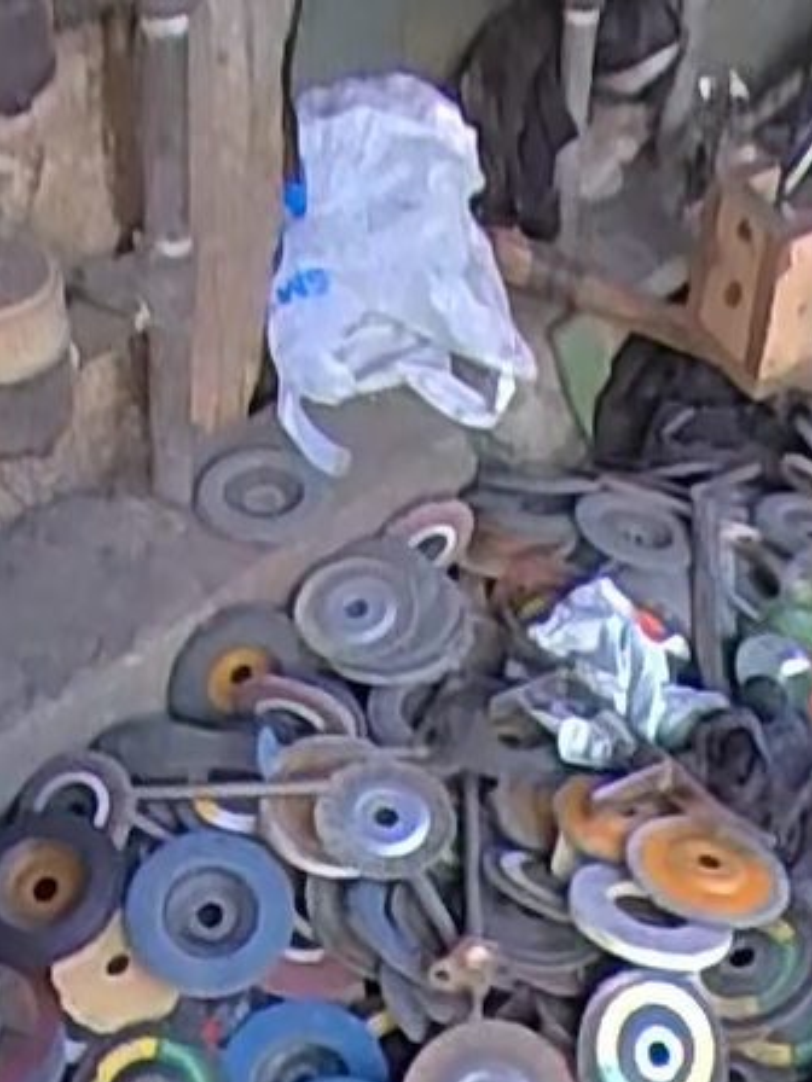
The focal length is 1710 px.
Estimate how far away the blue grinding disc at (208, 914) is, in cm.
101.6
